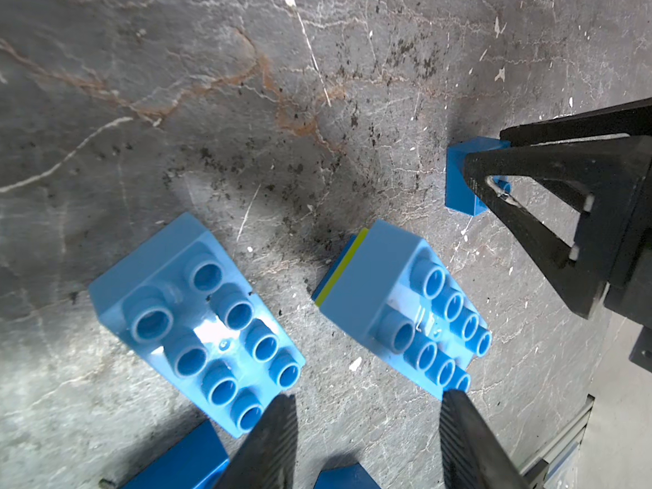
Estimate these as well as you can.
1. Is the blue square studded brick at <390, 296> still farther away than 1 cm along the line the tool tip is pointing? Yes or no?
Yes.
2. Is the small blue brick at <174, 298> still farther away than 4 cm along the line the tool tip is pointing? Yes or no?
No.
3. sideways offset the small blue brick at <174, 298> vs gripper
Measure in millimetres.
Left by 52 mm.
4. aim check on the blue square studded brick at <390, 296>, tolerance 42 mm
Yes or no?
Yes.
